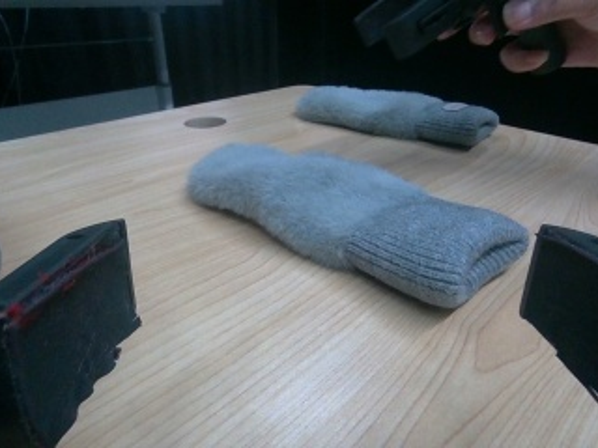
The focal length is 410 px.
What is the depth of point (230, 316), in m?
0.193
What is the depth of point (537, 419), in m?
0.146
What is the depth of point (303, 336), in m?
0.181
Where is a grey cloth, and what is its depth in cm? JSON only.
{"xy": [348, 215], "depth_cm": 23.0}
